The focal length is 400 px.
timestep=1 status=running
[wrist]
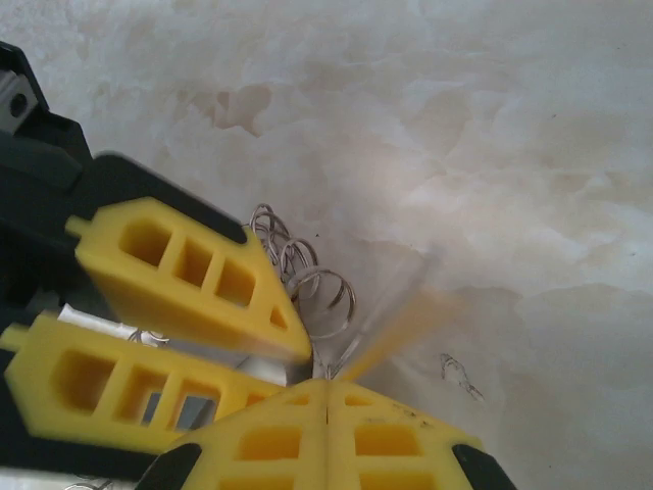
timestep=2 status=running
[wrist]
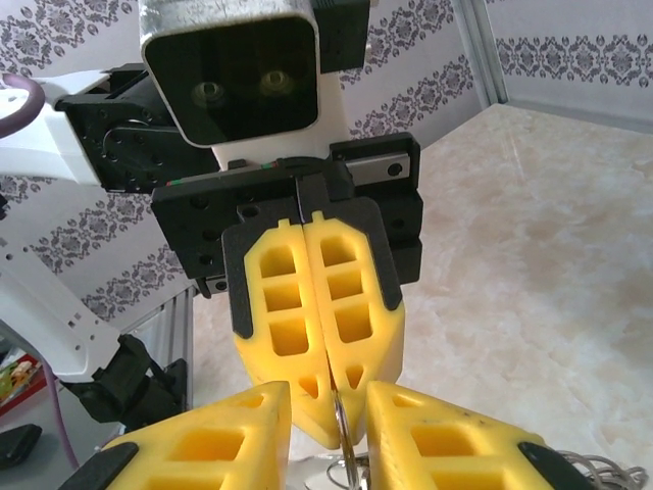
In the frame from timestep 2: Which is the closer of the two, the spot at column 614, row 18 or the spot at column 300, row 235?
spot at column 300, row 235

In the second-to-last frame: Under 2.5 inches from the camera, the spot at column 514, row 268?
no

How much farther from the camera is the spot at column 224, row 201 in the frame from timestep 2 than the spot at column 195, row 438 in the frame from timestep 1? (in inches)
3.1

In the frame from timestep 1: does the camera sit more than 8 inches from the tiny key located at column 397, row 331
no

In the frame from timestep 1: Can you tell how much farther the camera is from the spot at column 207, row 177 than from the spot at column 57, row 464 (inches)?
5.3

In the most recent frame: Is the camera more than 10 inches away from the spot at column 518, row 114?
yes

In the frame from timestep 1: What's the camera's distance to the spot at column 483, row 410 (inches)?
4.6

